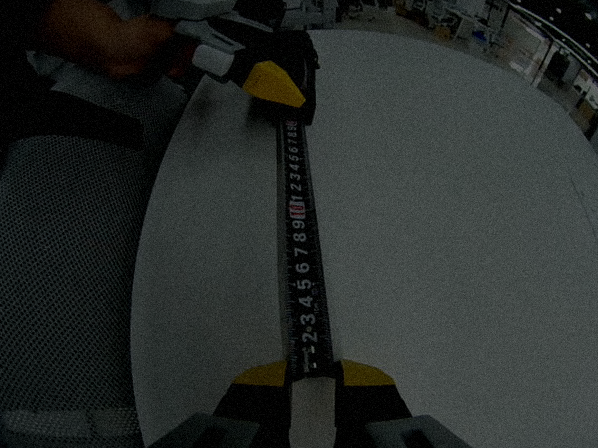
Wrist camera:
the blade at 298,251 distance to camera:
132 mm
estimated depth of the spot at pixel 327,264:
146 mm
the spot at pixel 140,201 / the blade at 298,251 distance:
177 mm
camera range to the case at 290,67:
182 mm
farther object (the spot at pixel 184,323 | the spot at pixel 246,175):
the spot at pixel 246,175
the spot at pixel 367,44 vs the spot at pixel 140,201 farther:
the spot at pixel 367,44
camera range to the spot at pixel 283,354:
122 mm
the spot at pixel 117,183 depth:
177 mm
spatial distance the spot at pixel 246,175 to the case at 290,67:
109 mm
